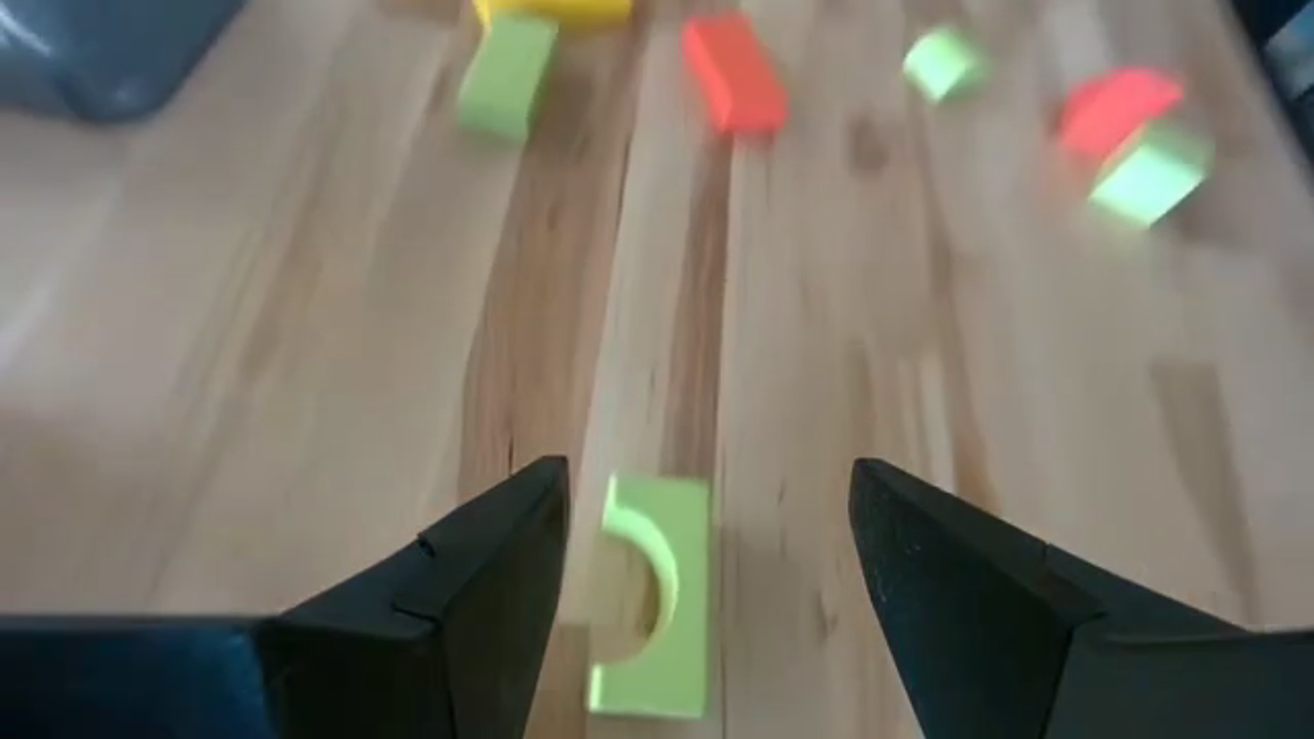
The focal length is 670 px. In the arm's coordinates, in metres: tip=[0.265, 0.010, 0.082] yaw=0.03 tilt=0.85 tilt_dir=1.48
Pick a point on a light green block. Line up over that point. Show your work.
Light green block: pixel (1156, 171)
Where the gripper would land: (657, 588)
Gap right in the picture ≈ 0.225 m
Gap up in the picture ≈ 0.184 m
Picture right, in the arm's axes = (cos(yaw), sin(yaw)) = (cos(0.03), sin(0.03)) = (1.000, 0.030)
Picture up, in the arm's axes = (-sin(yaw), cos(yaw)) = (-0.030, 1.000)
Move = gap right × picture right + gap up × picture up = 0.225 × (1.000, 0.030) + 0.184 × (-0.030, 1.000) = (0.219, 0.191) m
Target = tip + move = (0.265, 0.010) + (0.219, 0.191) = (0.484, 0.201) m
Length of the move = √(0.219² + 0.191²) = 0.291 m
Lined up before the move (within 0.02 m)? 0.291 ≥ 0.02, so no
